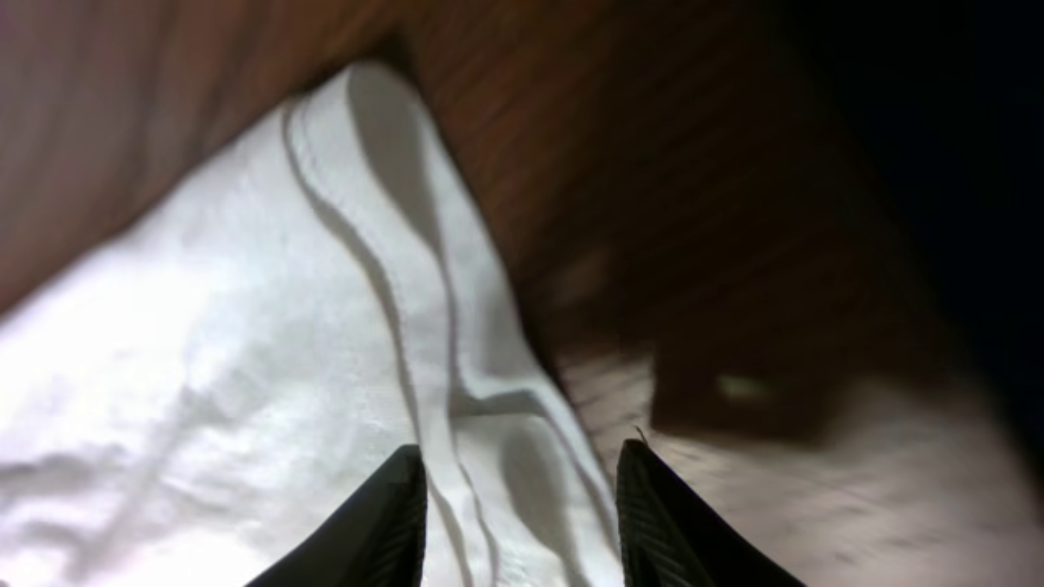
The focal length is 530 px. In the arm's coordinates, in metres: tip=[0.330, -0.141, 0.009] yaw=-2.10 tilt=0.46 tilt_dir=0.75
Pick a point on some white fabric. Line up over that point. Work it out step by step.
White fabric: at (281, 336)
Where the gripper would land: (560, 428)
Error right in the image ≈ -0.082 m
Error up in the image ≈ 0.006 m
Image right, in the arm's axes = (cos(yaw), sin(yaw)) = (cos(-2.10), sin(-2.10)) = (-0.505, -0.863)
Image up, in the arm's axes = (-sin(yaw), cos(yaw)) = (0.863, -0.505)
Move = error right · image right + error up · image up = -0.082 · (-0.505, -0.863) + 0.006 · (0.863, -0.505) = (0.047, 0.068) m
New position = tip + move = (0.330, -0.141) + (0.047, 0.068) = (0.377, -0.073) m
Distance to move = √(0.047² + 0.068²) = 0.083 m
Lined up before moving (within 0.02 m)? 0.083 ≥ 0.02, so no
